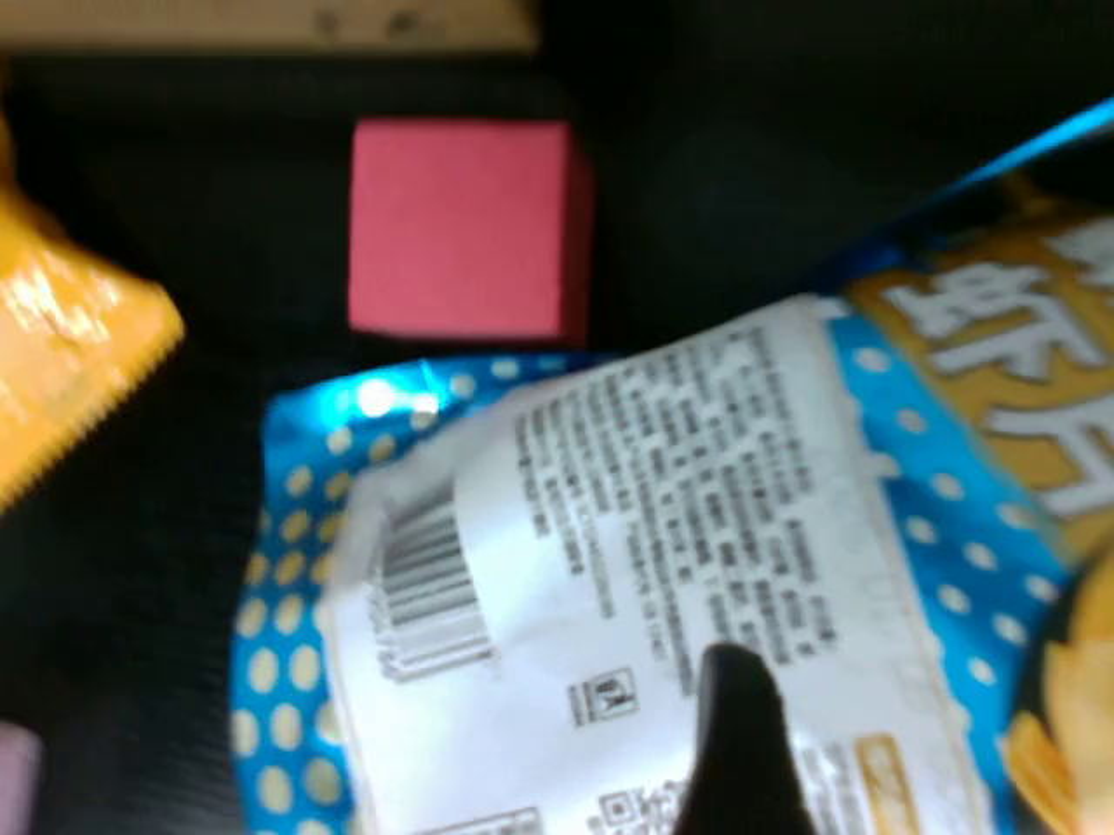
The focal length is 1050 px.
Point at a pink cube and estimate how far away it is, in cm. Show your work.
Location: (470, 244)
Edge pixels: (352, 227), (589, 234)
Apparent size = √((589 - 352)² + (234 - 227)²) = 237 px
Physical size ≈ 4.7 cm
Depth = focal length × physical size / apparent size = 1050 × 4.7 / 237 = 20.8 cm
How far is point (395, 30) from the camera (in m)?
0.225
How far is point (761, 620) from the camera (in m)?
0.151
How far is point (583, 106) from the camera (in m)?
0.224
